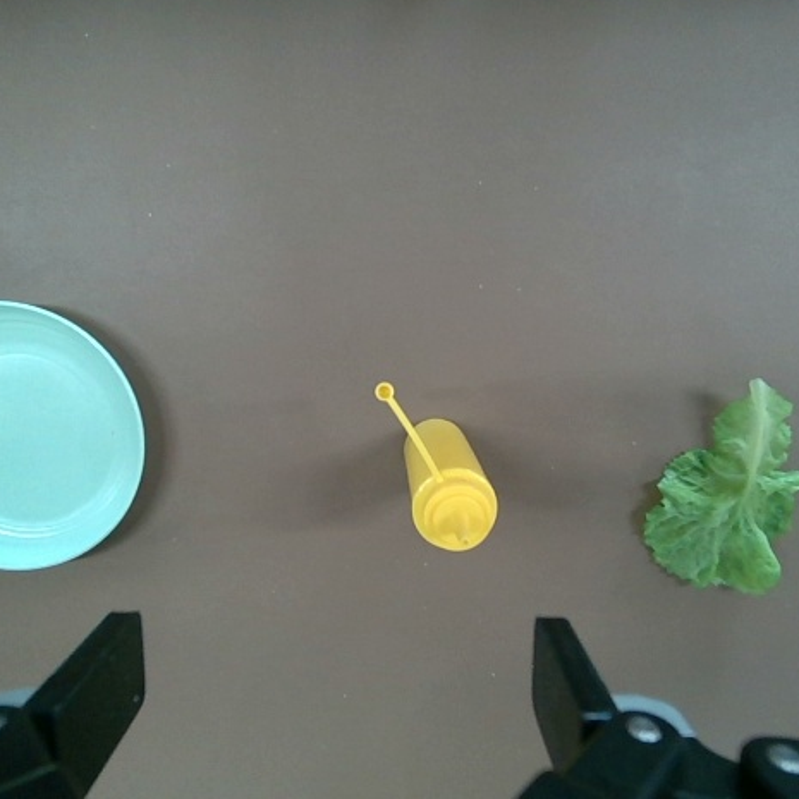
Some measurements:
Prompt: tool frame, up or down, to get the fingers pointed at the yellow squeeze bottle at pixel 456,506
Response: You'd move down.

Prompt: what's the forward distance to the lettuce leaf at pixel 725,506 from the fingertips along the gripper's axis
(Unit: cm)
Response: 32.3 centimeters ahead.

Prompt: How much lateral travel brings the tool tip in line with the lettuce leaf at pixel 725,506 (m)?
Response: It's 0.266 meters to the right.

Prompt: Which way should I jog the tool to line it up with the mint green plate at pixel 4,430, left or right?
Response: Left, I think.

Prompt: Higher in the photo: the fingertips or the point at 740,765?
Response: In the photo, the fingertips appear higher than the point at 740,765.

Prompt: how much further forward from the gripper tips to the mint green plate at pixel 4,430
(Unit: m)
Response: 0.335 meters along the approach axis.

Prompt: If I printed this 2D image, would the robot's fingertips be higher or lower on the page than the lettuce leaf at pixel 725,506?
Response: In the 2D image, the robot's fingertips appear lower than the lettuce leaf at pixel 725,506.

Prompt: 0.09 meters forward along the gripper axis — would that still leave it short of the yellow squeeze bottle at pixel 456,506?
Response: Yes.

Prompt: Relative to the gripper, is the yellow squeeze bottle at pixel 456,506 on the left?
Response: No.

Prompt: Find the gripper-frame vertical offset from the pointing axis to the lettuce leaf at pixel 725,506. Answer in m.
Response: The gripper should go 0.066 meters down.

